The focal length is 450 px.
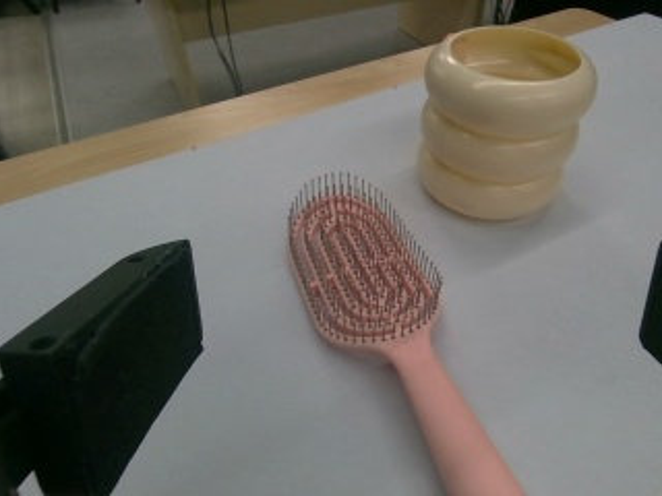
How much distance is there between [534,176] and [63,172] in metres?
0.380

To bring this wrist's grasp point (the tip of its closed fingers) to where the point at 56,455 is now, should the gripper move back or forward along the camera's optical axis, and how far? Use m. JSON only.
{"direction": "back", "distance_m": 0.048}

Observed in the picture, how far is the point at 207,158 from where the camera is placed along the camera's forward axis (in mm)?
374

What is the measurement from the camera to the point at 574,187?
322 millimetres

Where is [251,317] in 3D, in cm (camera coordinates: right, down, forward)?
(-4.5, 3.9, 26.1)

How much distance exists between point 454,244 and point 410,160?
0.317 feet

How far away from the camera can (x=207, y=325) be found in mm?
258

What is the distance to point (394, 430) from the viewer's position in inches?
8.23

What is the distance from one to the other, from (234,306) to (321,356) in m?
0.062

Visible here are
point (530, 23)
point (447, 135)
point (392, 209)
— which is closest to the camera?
point (447, 135)

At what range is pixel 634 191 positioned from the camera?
0.314m

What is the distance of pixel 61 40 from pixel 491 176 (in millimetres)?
2849

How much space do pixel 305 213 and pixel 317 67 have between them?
1.837 m

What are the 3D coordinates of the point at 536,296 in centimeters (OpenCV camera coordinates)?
(12.2, 2.9, 25.6)

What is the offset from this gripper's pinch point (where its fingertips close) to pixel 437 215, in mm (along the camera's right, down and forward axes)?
(54, -24, 198)

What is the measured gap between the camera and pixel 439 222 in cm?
30.4

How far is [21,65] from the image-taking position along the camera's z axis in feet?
7.453

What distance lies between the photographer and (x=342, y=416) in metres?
0.216

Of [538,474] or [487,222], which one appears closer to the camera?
[538,474]

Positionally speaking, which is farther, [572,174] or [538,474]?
[572,174]

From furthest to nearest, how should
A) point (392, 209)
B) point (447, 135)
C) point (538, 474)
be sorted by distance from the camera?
point (392, 209) → point (447, 135) → point (538, 474)

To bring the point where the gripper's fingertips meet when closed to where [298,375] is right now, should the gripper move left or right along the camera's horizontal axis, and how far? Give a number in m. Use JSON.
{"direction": "left", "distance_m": 0.036}

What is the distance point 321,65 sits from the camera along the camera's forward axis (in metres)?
1.980

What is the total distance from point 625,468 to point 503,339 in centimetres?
7.9

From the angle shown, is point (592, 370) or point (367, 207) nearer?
point (592, 370)

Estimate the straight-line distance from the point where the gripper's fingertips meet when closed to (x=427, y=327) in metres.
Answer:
0.125

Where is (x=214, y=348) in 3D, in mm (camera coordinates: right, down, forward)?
(-62, 54, 248)
